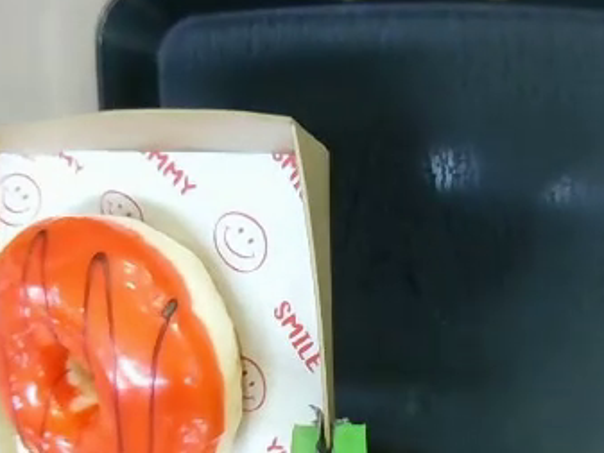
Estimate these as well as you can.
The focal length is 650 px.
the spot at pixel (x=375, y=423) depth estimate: 31 centimetres
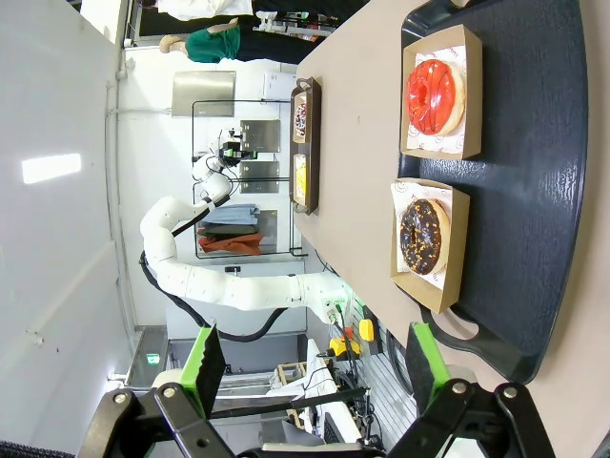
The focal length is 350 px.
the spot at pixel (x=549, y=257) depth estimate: 25 centimetres
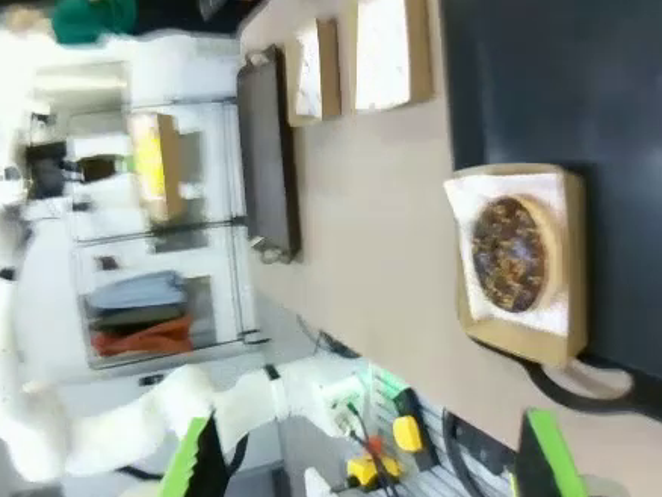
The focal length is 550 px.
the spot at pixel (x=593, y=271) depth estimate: 36 centimetres
